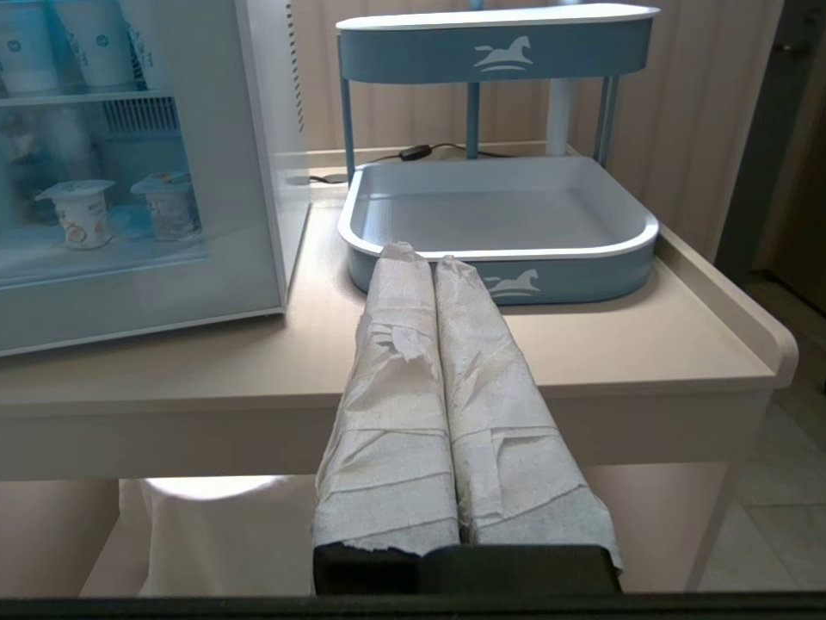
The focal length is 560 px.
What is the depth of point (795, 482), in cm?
147.0
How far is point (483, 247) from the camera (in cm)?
67.8
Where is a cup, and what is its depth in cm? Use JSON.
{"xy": [22, 65], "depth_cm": 59.7}
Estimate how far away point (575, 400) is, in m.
0.466
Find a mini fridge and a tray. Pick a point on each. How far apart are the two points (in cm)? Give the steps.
Mini fridge: pixel (68, 160), depth: about 64.3 cm
Tray: pixel (535, 218), depth: about 75.2 cm
Offset across the image: about 57.1 cm
Depth offset = 75.2 - 64.3 = 10.9 cm
Distance = sqrt(offset across the image^2 + depth offset^2) = sqrt(57.1^2 + 10.9^2) = 58.1 cm
